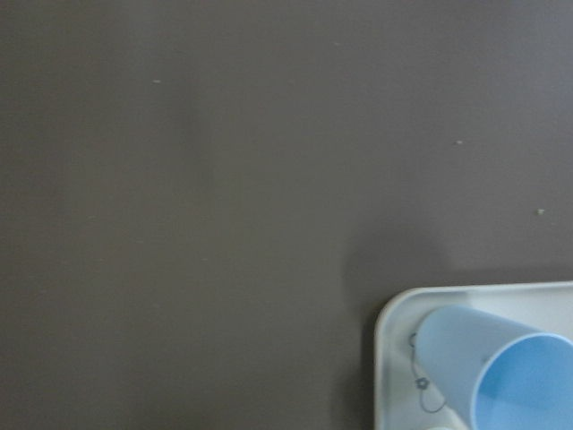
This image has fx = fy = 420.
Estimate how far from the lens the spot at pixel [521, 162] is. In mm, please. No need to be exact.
304 millimetres
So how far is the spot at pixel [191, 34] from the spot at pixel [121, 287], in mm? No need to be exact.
164 millimetres
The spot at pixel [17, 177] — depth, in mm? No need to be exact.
249 millimetres
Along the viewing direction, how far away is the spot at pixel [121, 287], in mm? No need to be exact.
265 millimetres
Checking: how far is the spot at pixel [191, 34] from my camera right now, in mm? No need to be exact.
257 millimetres
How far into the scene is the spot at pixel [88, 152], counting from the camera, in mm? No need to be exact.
254 millimetres
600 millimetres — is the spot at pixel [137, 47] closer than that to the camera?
Yes
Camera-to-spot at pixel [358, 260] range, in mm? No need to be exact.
290 millimetres
